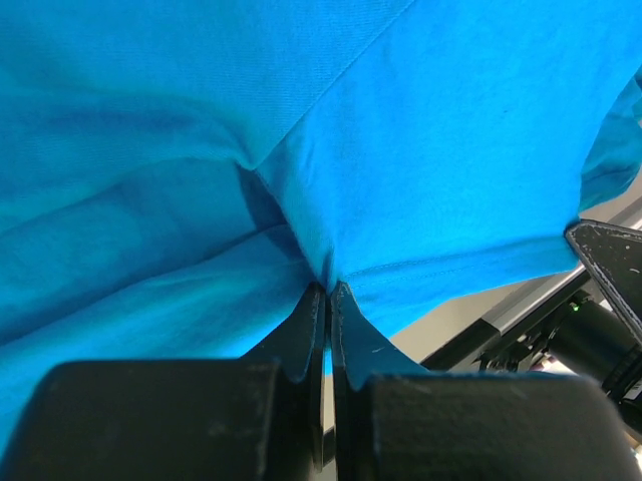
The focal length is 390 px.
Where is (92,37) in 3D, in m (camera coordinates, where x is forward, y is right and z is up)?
(0.081, -0.049, 0.042)

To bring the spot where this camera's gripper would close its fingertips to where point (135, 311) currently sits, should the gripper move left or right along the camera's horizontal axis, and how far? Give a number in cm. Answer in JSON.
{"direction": "left", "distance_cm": 5.8}

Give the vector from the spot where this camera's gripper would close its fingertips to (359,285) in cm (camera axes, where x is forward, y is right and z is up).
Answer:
(0.7, 1.2, 0.2)

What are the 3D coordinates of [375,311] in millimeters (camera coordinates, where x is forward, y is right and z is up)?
(171, 22, -31)

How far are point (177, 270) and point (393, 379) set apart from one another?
102mm

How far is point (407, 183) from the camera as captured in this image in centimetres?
14.6

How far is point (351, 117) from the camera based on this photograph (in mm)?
123

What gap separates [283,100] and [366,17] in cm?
3.3

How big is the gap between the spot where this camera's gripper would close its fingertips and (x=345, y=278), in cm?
0.8

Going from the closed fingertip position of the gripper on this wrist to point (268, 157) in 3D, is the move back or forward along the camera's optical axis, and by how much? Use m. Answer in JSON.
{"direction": "back", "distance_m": 0.033}

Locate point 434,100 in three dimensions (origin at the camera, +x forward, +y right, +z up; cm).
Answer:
(13.5, 3.8, 4.9)

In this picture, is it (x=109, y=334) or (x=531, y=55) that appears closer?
(x=109, y=334)

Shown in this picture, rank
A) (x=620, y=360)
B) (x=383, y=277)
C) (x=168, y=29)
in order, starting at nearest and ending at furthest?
(x=168, y=29)
(x=383, y=277)
(x=620, y=360)

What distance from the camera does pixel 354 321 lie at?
10.4 centimetres

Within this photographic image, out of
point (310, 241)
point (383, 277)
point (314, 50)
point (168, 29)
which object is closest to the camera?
point (168, 29)

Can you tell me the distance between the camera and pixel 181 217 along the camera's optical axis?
115 millimetres

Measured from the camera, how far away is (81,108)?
87 millimetres

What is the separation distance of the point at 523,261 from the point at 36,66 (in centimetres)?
21.0

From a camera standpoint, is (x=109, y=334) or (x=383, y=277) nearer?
(x=109, y=334)

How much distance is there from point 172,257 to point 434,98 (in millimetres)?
101

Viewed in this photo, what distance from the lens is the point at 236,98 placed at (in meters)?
0.10

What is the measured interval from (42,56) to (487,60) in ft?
0.43

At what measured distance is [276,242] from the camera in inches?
5.26

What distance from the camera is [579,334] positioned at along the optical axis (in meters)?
0.33

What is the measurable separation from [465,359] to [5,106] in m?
0.32

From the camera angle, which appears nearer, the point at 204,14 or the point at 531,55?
the point at 204,14

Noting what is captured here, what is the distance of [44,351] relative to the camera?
111 millimetres
